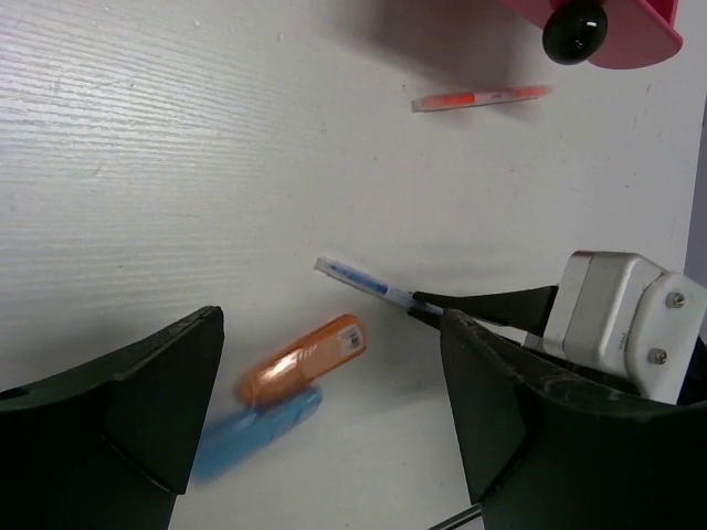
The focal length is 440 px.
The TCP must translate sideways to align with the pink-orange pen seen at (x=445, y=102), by 7.4 cm right.
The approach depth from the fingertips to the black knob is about 15.2 cm.
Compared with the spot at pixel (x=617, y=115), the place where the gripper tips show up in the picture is lower.
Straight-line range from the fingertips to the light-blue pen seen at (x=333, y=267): 12.4 cm.
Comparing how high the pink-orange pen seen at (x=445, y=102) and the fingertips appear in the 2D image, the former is higher.
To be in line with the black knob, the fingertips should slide 12.2 cm right.
